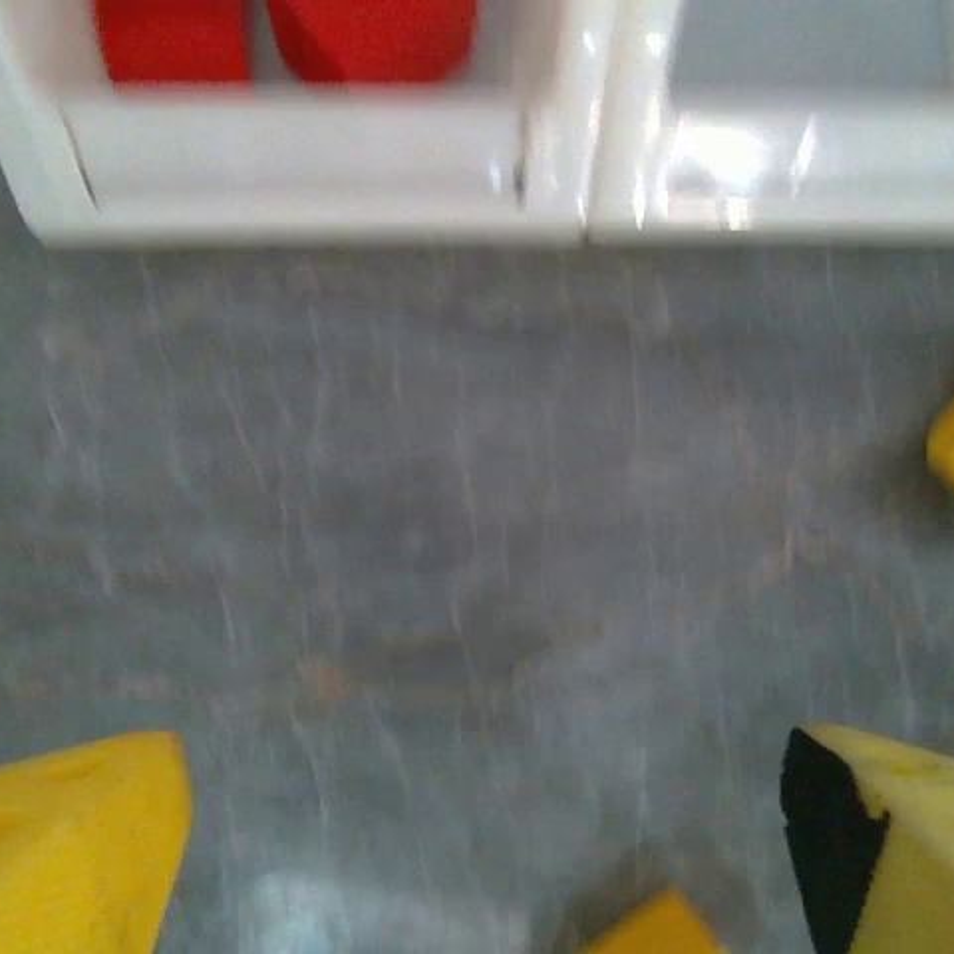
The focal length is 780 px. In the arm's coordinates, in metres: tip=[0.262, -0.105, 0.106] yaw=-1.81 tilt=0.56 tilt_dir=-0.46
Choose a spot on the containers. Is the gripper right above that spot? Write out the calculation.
Containers: pixel (299, 159)
Where the gripper would land: (427, 658)
Gap right in the picture ≈ -0.028 m
Gap up in the picture ≈ 0.105 m
Picture right, in the arm's axes = (cos(yaw), sin(yaw)) = (cos(-1.81), sin(-1.81)) = (-0.237, -0.972)
Picture up, in the arm's axes = (-sin(yaw), cos(yaw)) = (0.972, -0.237)
Move = gap right × picture right + gap up × picture up = -0.028 × (-0.237, -0.972) + 0.105 × (0.972, -0.237) = (0.109, 0.002) m
Goal = tip + move = (0.262, -0.105) + (0.109, 0.002) = (0.371, -0.103) m
Distance to move = √(0.109² + 0.002²) = 0.109 m
Lined up (within 0.02 m)? 0.109 ≥ 0.02, so no
